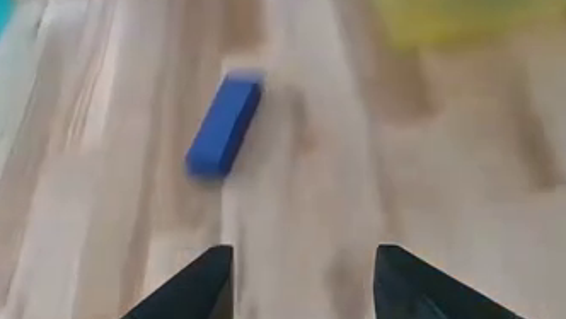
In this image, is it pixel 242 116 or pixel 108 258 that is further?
pixel 242 116

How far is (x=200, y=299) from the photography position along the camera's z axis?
79 mm

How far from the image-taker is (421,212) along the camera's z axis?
28.2 centimetres

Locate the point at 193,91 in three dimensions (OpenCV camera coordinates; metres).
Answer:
(-0.064, -0.048, 0.389)

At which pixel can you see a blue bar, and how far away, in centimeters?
(224, 123), 33.8 centimeters

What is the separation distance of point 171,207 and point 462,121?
0.571 ft

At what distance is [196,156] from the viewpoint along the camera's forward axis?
0.327 metres

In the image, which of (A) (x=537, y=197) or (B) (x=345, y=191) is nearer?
(A) (x=537, y=197)

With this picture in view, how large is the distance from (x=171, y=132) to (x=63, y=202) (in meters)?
0.083

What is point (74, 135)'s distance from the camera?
15.40 inches

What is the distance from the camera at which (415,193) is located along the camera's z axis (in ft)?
0.952

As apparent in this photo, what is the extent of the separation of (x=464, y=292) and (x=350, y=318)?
18.0 centimetres

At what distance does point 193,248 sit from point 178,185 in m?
0.048

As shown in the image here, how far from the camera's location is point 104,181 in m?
0.354

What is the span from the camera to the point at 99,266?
311mm

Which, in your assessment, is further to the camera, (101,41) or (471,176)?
(101,41)

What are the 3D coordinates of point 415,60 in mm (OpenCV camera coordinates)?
(82, -62, 352)

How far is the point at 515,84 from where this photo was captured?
0.319m
